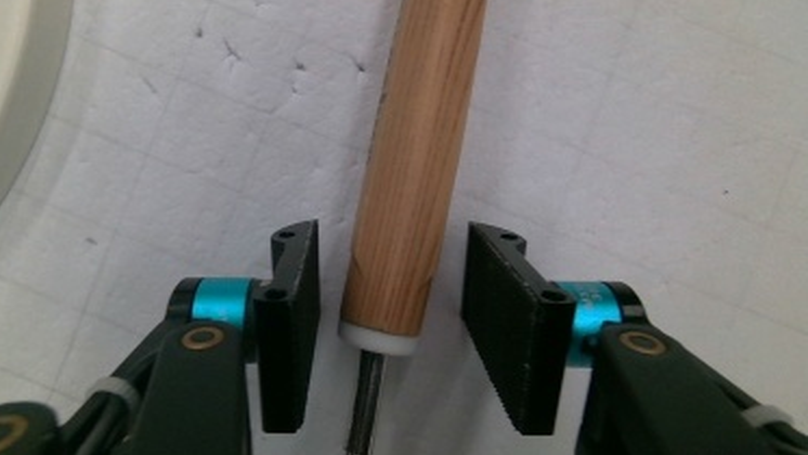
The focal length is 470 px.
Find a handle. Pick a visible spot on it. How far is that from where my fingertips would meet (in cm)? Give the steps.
Where the fingertips would meet: pixel (389, 271), depth ≈ 11.4 cm
Handle: pixel (421, 144), depth ≈ 9.1 cm
Ahead = object depth − fingertip depth = 9.1 − 11.4 = -2.3 cm
Right of the fingertips ≈ 0.4 cm
Down from the fingertips ≈ -2.6 cm
Distance = √(ahead² + right² + down²) = √((-2.3)² + 0.4² + (-2.6)²) = 3.5 cm
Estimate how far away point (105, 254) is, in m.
0.110
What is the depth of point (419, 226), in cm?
9.0
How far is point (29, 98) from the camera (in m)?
0.105
